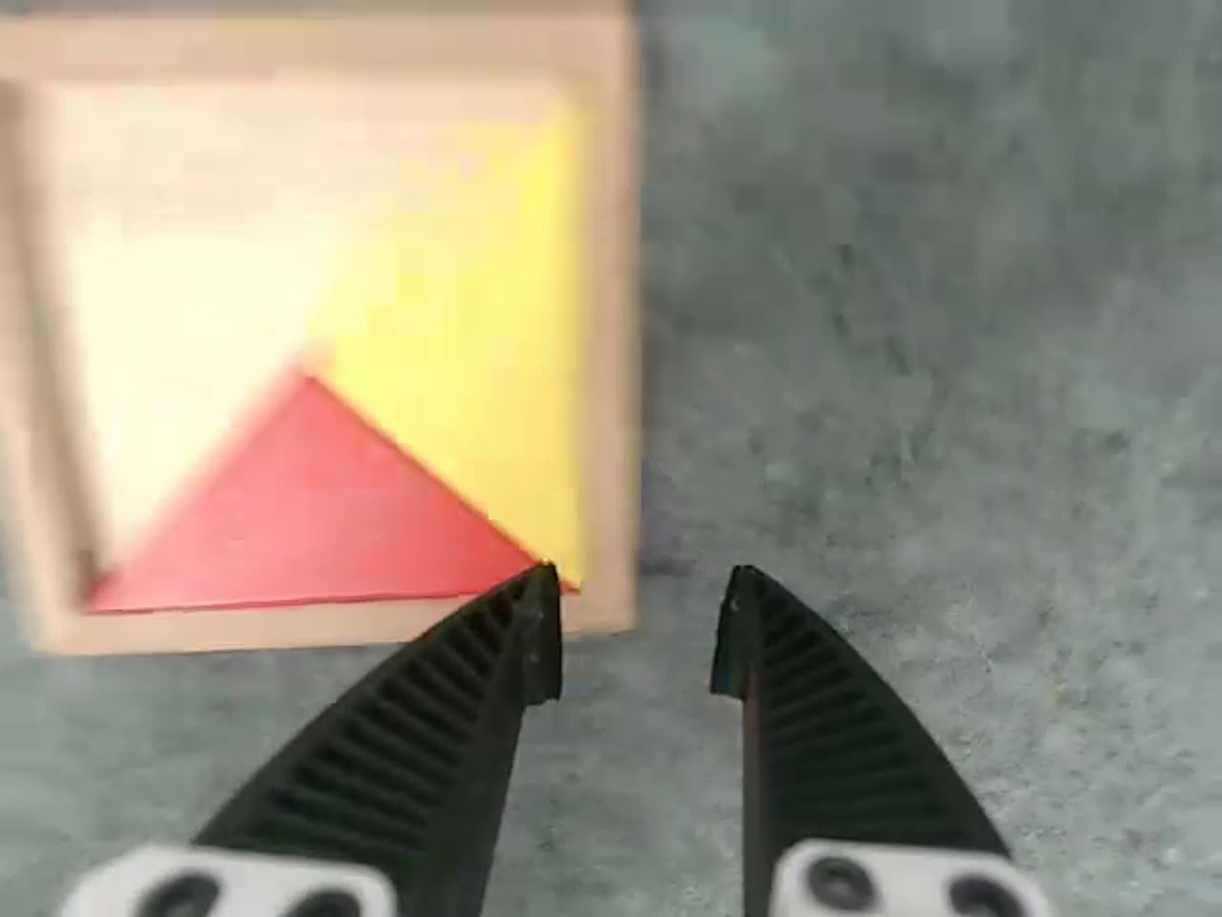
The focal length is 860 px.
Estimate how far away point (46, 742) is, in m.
0.190
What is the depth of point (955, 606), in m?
0.192
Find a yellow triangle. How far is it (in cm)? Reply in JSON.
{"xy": [455, 316], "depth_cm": 16.8}
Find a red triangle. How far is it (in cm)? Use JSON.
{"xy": [316, 514], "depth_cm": 17.8}
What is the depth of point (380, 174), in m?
0.160
